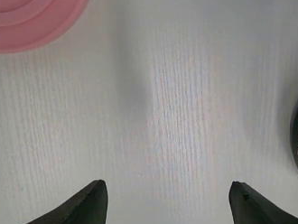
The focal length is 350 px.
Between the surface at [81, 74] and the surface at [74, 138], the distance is five centimetres.
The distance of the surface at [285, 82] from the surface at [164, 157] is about eleven centimetres.
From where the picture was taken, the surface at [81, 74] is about twenty-six centimetres away.
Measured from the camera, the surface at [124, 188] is twenty-eight centimetres away.
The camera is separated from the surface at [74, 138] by twenty-seven centimetres.
